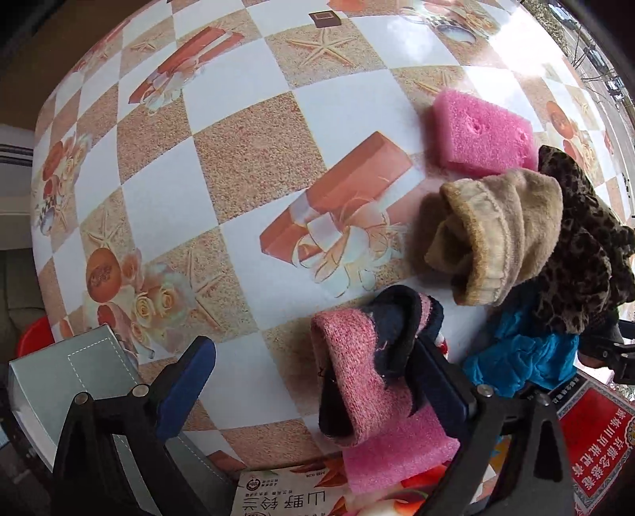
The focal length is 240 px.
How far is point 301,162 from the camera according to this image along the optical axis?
4.77 inches

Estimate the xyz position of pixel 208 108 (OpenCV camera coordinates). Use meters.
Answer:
(-0.065, -0.102, 0.119)

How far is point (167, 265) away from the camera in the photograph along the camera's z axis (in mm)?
131

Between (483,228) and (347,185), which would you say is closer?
(483,228)

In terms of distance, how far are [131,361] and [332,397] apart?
6.15 inches

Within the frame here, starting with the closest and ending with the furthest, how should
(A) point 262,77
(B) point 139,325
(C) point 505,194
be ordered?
(C) point 505,194
(A) point 262,77
(B) point 139,325

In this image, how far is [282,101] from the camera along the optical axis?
117 mm

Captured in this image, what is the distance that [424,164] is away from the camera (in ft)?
0.384

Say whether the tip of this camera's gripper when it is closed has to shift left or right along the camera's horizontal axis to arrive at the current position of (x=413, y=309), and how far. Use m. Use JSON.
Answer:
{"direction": "right", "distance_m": 0.045}

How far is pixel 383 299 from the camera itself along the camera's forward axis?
0.116 meters

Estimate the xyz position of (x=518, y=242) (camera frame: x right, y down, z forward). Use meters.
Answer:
(0.089, -0.012, 0.076)

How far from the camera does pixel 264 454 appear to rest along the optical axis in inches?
5.56

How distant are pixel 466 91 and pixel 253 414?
0.265 meters

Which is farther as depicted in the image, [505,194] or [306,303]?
[306,303]

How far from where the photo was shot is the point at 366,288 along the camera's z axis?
12.6cm

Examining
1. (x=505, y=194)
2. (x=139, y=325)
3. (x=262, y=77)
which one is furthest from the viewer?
(x=139, y=325)

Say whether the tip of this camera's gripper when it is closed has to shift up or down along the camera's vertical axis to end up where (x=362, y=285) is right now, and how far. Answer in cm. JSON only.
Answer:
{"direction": "up", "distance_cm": 2.7}

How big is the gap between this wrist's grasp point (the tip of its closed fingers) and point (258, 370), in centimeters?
3.9

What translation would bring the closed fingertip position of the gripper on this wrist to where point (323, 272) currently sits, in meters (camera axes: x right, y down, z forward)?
(0.006, -0.034, -0.004)

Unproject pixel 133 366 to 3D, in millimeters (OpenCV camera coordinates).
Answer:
(-137, 74, 141)

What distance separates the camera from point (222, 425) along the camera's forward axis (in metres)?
0.140

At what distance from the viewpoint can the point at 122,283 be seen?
0.443 ft

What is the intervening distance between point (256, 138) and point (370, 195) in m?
0.071

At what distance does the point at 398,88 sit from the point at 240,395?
0.217 m

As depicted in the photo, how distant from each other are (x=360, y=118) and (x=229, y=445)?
23.6cm

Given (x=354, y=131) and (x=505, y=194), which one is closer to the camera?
(x=505, y=194)
